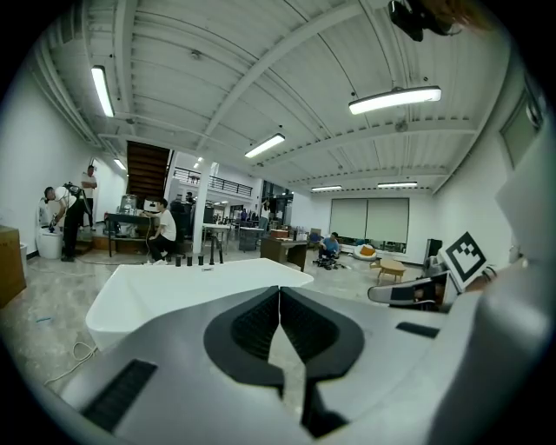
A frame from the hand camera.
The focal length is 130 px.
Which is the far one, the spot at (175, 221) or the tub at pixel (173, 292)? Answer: The spot at (175, 221).
